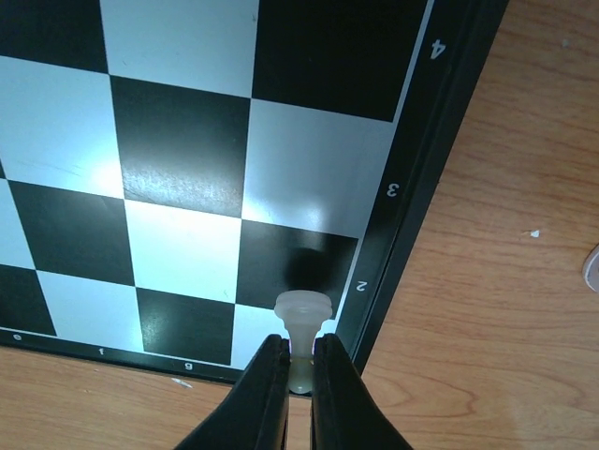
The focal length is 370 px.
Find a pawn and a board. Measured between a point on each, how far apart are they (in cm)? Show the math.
Pawn: pixel (302, 309), depth ~ 9.5 cm
Board: pixel (212, 157), depth ~ 8.8 cm
Offset across the image ~ 4.4 cm
Depth offset = 9.5 - 8.8 = 0.7 cm
Straight-line distance = sqrt(offset across the image**2 + depth offset**2) = sqrt(4.4**2 + 0.7**2) = 4.5 cm
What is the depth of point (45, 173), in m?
0.094
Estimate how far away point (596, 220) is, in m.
0.107
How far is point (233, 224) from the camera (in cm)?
9.9
